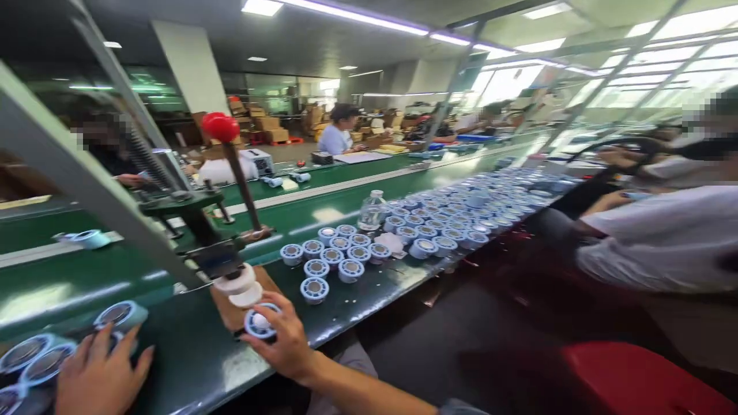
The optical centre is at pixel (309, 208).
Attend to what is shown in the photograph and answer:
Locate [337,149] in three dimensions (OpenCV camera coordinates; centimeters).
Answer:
(24.5, -68.4, 159.1)

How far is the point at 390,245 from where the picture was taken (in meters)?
0.539

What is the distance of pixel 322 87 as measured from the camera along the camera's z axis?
6897mm

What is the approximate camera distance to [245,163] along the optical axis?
98.0cm

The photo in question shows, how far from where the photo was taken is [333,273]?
46.5 cm

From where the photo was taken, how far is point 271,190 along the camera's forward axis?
1.083 meters

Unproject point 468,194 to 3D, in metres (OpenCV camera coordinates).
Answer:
(0.700, -0.084, 0.798)

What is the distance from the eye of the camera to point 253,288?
0.380m

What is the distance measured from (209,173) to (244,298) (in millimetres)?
929

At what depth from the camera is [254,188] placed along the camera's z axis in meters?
1.066

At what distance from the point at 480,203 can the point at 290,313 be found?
876 millimetres

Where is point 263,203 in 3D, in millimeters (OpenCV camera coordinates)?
(-216, -33, 855)

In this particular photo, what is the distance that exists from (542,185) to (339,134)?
1.364 metres

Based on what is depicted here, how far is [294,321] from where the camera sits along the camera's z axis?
0.910ft

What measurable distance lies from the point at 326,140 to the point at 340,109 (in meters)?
0.369

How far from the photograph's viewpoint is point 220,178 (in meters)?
1.040
